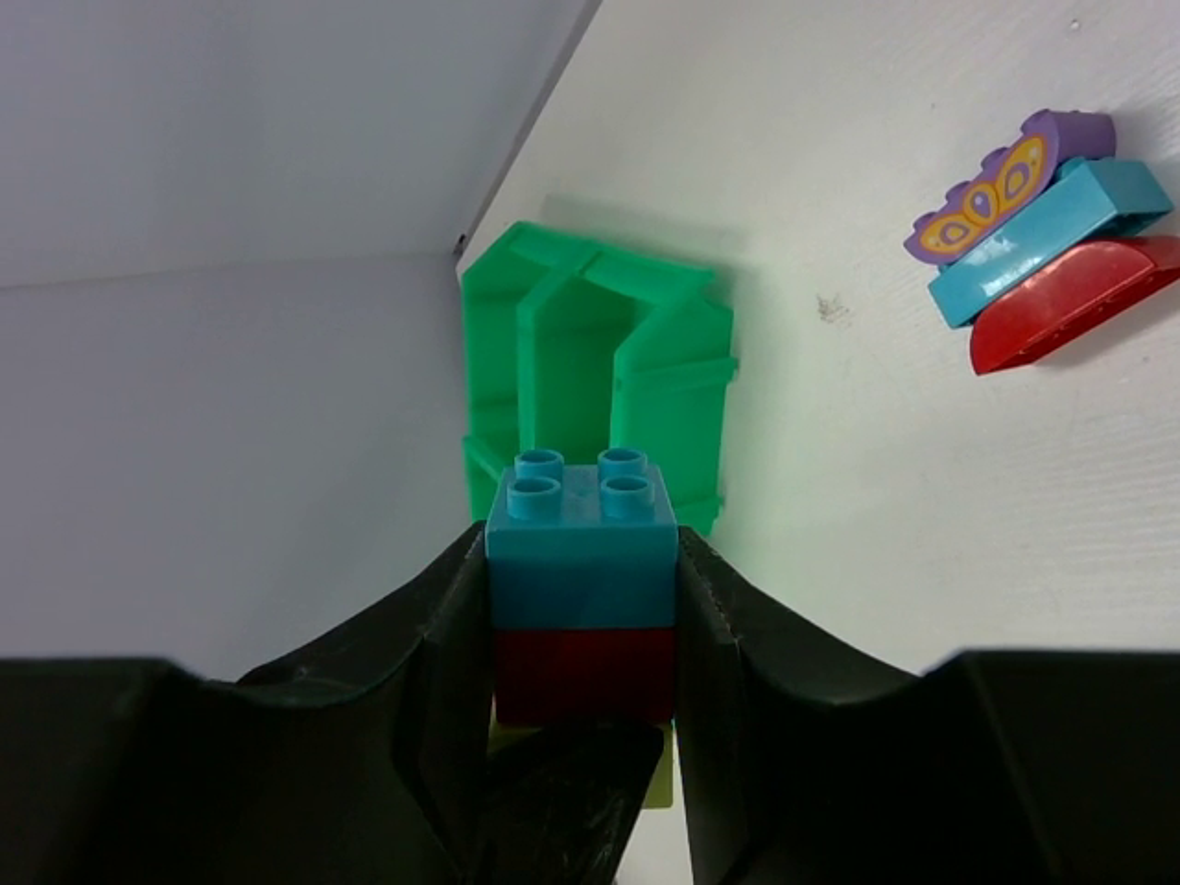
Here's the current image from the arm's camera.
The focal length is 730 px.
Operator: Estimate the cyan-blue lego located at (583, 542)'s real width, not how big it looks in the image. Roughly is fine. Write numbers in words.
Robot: Thirty-one millimetres
